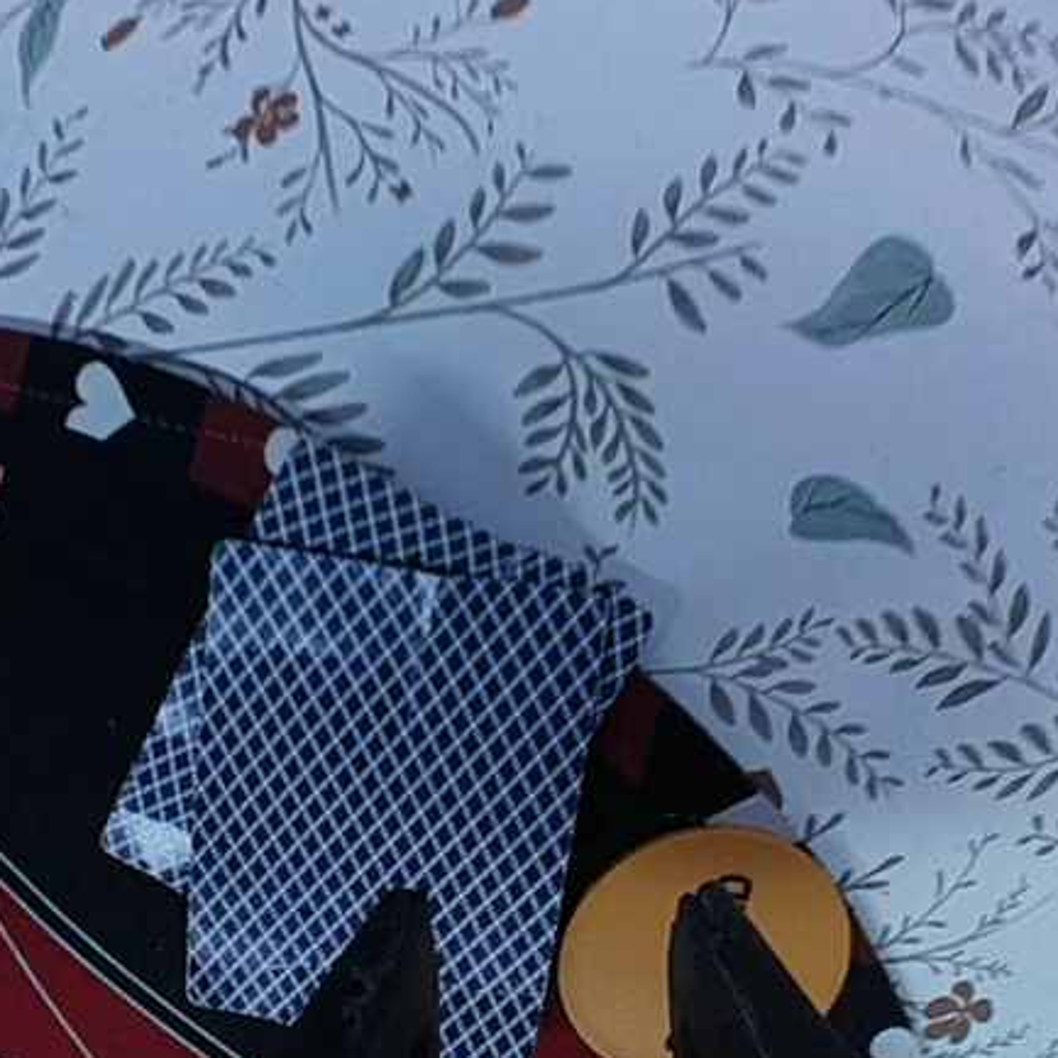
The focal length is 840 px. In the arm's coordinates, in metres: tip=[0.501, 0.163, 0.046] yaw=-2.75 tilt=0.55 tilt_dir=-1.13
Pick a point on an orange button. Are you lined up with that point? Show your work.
Orange button: at (624, 954)
Going straight down, the gripper lands at: (557, 851)
Gap right in the image ≈ 0.011 m
Gap up in the image ≈ -0.020 m
Image right, in the arm's axes = (cos(yaw), sin(yaw)) = (cos(-2.75), sin(-2.75)) = (-0.924, -0.382)
Image up, in the arm's axes = (-sin(yaw), cos(yaw)) = (0.382, -0.924)
Move = gap right × image right + gap up × image up = 0.011 × (-0.924, -0.382) + (-0.020) × (0.382, -0.924) = (-0.018, 0.014) m
Target = tip + move = (0.501, 0.163) + (-0.018, 0.014) = (0.483, 0.177) m
Distance to move = √((-0.018)² + 0.014²) = 0.023 m
Lined up (within 0.02 m)? 0.023 ≥ 0.02, so no
